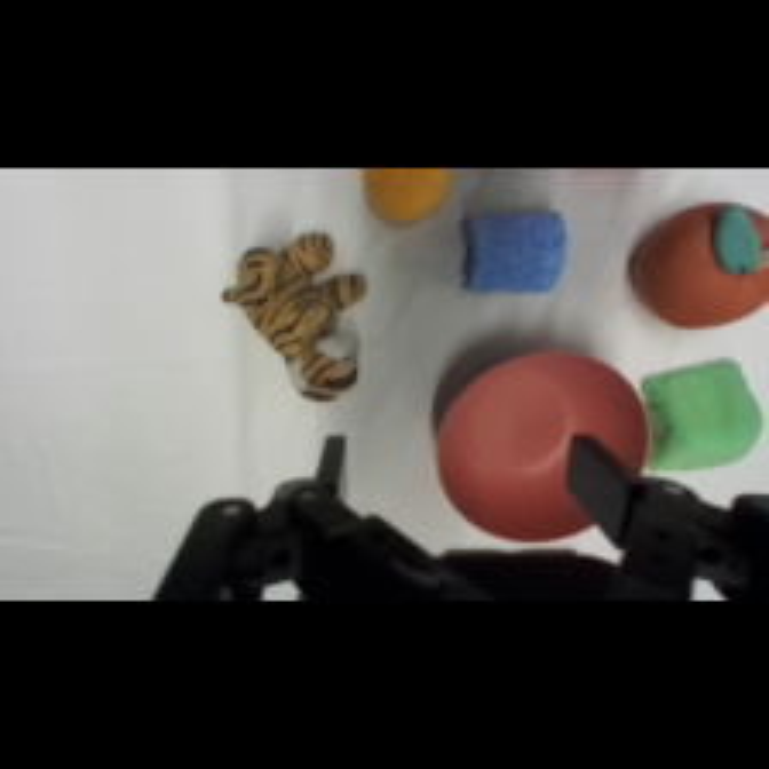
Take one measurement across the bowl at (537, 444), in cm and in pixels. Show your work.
Physical size ≈ 17.7 cm
Edges: (472, 519), (606, 367)
Size in pixels = √((606 - 472)² + (519 - 367)²) = 203 px
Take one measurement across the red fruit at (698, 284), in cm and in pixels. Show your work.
Physical size ≈ 8.8 cm
Edges: (698, 207), (698, 327)
Size in pixels = 327 - 207 = 120 px
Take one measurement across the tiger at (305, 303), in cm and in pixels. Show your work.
Physical size ≈ 11.2 cm
Edges: (262, 249), (355, 364)
Size in pixels = √((355 - 262)² + (364 - 249)²) = 148 px
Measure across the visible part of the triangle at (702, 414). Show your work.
Physical size ≈ 8.9 cm
Edges: (698, 366), (708, 465)
Size in pixels = √((708 - 698)² + (465 - 366)²) = 100 px
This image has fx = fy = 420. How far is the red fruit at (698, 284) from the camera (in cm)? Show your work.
Depth = focal length × physical size / size in pixels = 420 × 8.8 / 120 = 30.8 cm
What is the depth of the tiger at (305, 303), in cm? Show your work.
Depth = focal length × physical size / size in pixels = 420 × 11.2 / 148 = 31.8 cm
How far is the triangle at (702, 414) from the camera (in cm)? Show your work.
Depth = focal length × physical size / size in pixels = 420 × 8.9 / 100 = 37.4 cm
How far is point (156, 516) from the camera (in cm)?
44.6
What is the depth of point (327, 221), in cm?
35.4
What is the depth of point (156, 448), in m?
0.42
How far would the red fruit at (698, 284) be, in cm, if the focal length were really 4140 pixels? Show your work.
Depth = focal length × physical size / size in pixels = 4140 × 8.8 / 120 = 303.6 cm
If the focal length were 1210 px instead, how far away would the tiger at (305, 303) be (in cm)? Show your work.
Depth = focal length × physical size / size in pixels = 1210 × 11.2 / 148 = 91.6 cm
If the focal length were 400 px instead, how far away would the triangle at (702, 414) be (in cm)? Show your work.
Depth = focal length × physical size / size in pixels = 400 × 8.9 / 100 = 35.6 cm
